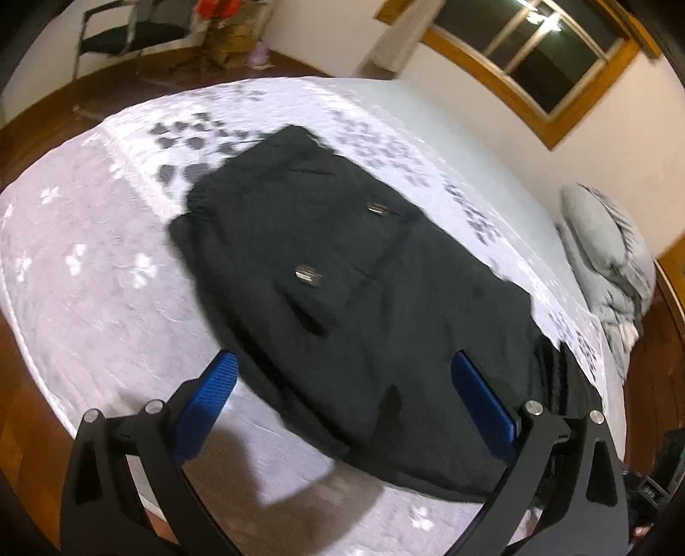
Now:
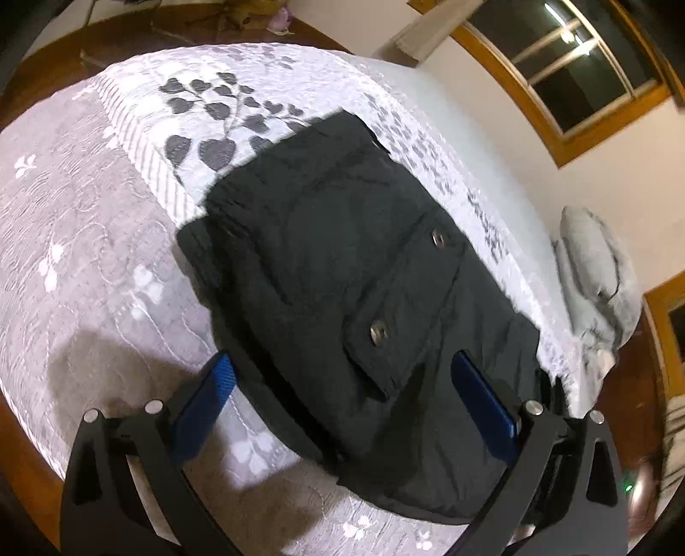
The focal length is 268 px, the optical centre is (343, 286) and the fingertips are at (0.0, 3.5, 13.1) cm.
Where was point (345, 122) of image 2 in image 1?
[290, 133]
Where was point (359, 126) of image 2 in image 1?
[303, 134]
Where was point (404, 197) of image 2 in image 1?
[344, 181]
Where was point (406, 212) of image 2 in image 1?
[346, 192]
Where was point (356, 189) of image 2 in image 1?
[297, 179]
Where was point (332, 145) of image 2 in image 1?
[276, 149]
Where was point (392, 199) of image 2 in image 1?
[332, 184]
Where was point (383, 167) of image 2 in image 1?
[326, 161]
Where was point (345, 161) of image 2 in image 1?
[286, 158]
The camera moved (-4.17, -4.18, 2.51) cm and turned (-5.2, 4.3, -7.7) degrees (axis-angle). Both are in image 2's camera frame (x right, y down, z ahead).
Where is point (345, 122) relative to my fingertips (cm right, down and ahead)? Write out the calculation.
In image 1: (290, 133)
Lens distortion: too large to triangulate
Estimated depth ≈ 15.8 cm
Right of the camera ≈ 0.1 cm
Down from the camera ≈ -11.2 cm
From the fingertips = (right, down, depth) − fingertips = (0.1, -11.2, 15.8) − (0.0, 3.5, 13.1) = (0.1, -14.7, 2.7) cm
Is that point where the fingertips would close? no
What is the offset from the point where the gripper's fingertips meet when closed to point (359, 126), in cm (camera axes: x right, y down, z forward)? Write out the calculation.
In image 1: (303, 134)
Lens distortion: too large to triangulate
Estimated depth ≈ 16.4 cm
Right of the camera ≈ 1.2 cm
Down from the camera ≈ -11.2 cm
From the fingertips = (right, down, depth) − fingertips = (1.2, -11.2, 16.4) − (0.0, 3.5, 13.1) = (1.2, -14.7, 3.3) cm
Is that point where the fingertips would close? no
